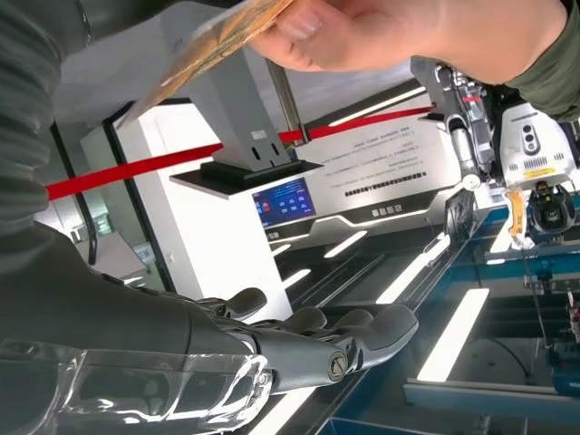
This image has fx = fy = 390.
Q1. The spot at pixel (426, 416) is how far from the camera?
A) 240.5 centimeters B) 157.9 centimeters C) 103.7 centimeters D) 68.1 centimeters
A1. A

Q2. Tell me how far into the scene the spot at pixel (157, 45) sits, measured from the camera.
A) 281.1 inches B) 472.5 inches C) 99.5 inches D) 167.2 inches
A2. C

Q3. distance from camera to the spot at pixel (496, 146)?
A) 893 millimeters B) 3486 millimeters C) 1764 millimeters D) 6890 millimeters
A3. C

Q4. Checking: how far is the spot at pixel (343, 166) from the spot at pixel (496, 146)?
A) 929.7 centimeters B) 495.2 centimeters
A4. B

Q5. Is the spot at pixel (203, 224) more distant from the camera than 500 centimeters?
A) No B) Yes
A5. A

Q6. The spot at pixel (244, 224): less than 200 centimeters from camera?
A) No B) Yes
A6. A

